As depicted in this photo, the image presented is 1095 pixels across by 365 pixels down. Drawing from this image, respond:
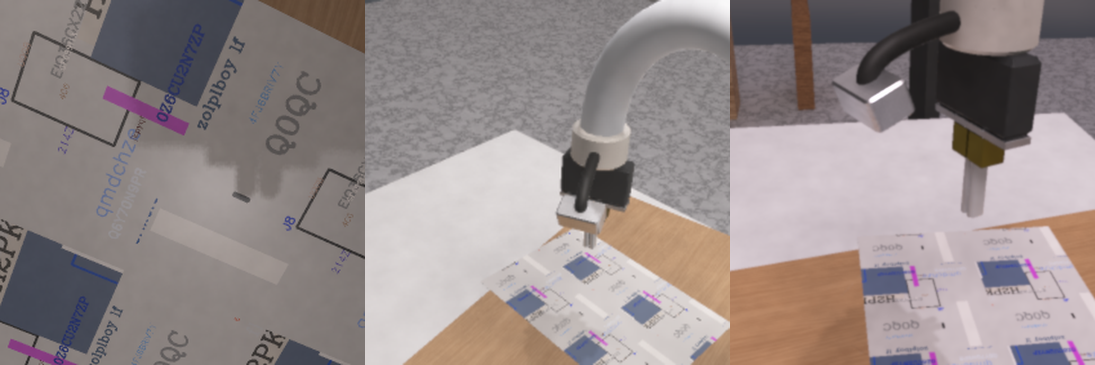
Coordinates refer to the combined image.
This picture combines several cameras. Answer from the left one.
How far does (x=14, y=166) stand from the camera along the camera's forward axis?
21.9cm

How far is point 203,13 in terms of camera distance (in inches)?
7.84

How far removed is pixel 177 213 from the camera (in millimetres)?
220

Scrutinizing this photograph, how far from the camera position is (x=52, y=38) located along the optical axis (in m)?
0.20

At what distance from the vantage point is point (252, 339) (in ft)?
0.77

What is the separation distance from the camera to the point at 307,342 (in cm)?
23.3

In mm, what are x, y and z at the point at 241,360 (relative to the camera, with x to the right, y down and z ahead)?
(25, 76, 237)

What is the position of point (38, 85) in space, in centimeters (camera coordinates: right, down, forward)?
(-5.2, -3.4, 21.0)

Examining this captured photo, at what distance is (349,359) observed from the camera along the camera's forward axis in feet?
0.77

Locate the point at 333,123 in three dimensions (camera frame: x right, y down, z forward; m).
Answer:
(0.055, -0.021, 0.206)

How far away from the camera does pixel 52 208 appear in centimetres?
22.3

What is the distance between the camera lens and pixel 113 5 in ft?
0.66
